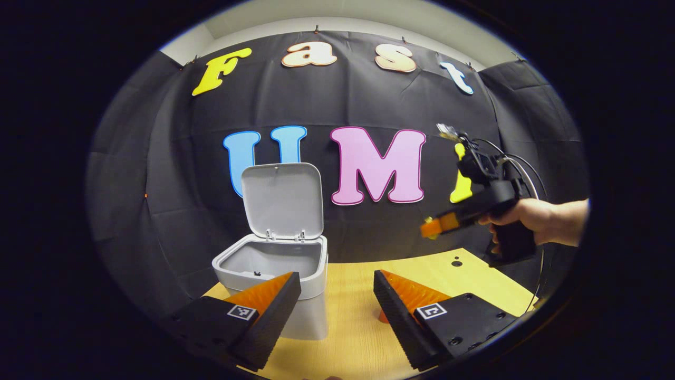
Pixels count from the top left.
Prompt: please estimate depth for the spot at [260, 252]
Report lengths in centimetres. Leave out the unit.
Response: 41.5

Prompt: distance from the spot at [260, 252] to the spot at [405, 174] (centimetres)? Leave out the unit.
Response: 56.9

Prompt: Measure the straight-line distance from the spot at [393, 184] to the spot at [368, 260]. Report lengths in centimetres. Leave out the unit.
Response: 40.6

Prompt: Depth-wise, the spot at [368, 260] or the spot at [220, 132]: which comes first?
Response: spot at [220, 132]

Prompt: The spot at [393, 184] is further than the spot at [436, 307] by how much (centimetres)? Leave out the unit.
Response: 54.1

